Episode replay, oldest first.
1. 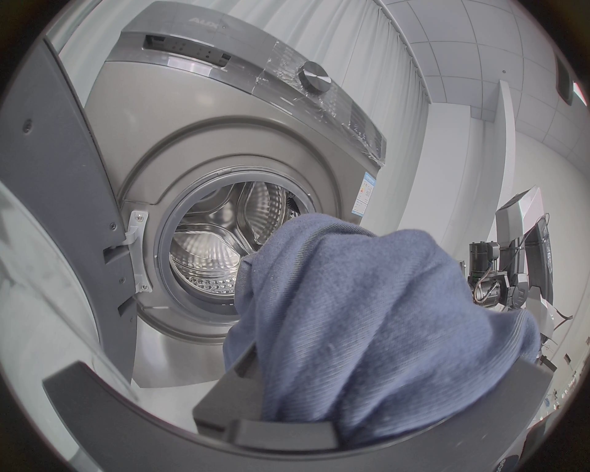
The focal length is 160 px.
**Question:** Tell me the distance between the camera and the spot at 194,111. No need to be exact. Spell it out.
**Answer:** One hundred forty-four millimetres

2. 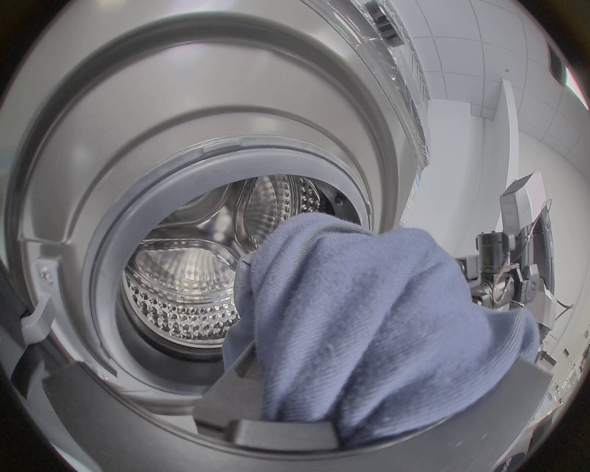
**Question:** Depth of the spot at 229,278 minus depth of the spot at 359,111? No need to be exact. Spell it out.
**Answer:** Three hundred twenty-nine millimetres

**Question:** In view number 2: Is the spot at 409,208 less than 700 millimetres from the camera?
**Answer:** Yes

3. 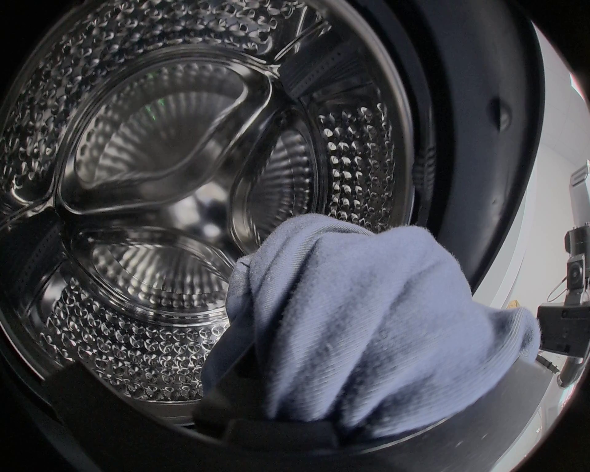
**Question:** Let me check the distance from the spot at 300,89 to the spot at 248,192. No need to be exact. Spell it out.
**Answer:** One hundred eighty-one millimetres

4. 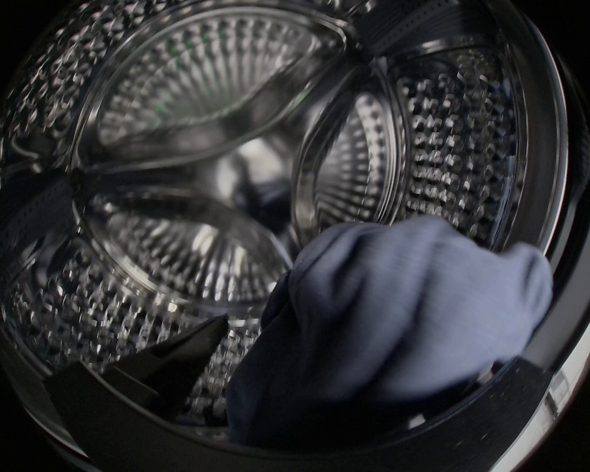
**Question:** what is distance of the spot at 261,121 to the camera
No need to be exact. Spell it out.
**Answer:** One hundred thirty-six millimetres

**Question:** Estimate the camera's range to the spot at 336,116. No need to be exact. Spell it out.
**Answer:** One hundred sixty-two millimetres

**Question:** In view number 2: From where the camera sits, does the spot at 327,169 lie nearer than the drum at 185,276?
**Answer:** Yes

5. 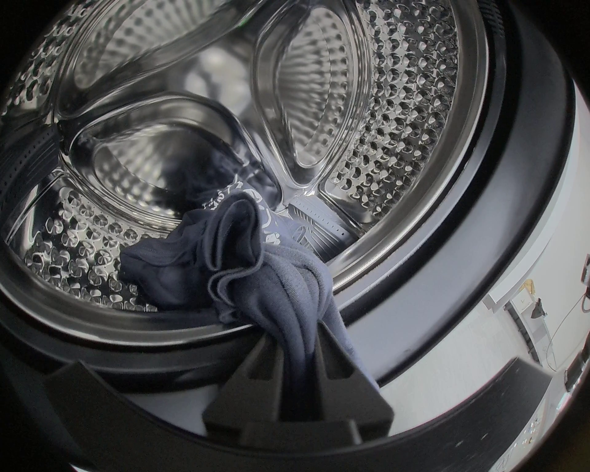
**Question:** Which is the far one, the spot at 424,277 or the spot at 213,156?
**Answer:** The spot at 213,156

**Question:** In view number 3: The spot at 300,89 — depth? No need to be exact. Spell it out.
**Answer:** One hundred eighty-six millimetres

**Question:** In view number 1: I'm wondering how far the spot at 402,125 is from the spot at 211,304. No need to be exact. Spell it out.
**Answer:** Two thousand one hundred seventy-one millimetres

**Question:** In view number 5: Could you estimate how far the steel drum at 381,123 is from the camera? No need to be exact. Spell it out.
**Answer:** Two hundred twenty-one millimetres

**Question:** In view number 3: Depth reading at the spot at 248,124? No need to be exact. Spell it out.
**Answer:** Two hundred thirteen millimetres

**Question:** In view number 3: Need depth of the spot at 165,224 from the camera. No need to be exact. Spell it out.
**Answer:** One hundred ninety-nine millimetres

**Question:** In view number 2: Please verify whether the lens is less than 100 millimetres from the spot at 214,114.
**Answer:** Yes

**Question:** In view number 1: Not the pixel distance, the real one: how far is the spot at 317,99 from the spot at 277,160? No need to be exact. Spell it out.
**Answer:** One hundred twenty-seven millimetres

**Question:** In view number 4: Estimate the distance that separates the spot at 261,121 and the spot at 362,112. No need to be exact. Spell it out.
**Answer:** One hundred fifty-two millimetres

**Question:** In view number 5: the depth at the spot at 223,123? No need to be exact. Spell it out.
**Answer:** One hundred seventy-seven millimetres

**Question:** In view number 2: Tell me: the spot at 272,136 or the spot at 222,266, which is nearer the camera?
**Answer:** The spot at 272,136

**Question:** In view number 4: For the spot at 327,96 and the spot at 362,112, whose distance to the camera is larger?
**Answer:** The spot at 362,112

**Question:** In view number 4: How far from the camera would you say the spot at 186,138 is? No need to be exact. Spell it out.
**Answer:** One hundred twenty-six millimetres

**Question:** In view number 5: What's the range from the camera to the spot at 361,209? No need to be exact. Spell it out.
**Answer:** Two hundred sixty-two millimetres

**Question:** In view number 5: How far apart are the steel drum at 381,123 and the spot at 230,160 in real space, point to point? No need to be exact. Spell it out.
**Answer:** Two hundred sixty-three millimetres

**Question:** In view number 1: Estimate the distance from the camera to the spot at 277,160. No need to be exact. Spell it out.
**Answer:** Two hundred forty-eight millimetres

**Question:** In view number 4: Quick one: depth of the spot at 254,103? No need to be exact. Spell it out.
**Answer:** One hundred twenty-nine millimetres

